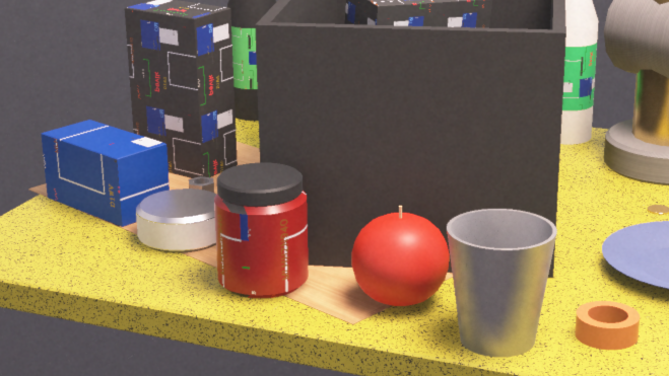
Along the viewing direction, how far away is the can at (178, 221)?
118 centimetres
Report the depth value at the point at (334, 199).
114 centimetres
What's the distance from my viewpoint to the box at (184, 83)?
135 centimetres
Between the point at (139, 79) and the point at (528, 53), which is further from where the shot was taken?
the point at (139, 79)
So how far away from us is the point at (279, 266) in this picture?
109 centimetres
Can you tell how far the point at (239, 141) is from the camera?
150 centimetres
